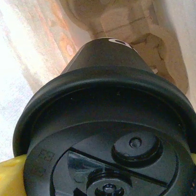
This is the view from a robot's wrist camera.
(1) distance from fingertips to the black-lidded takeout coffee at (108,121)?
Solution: 40 mm
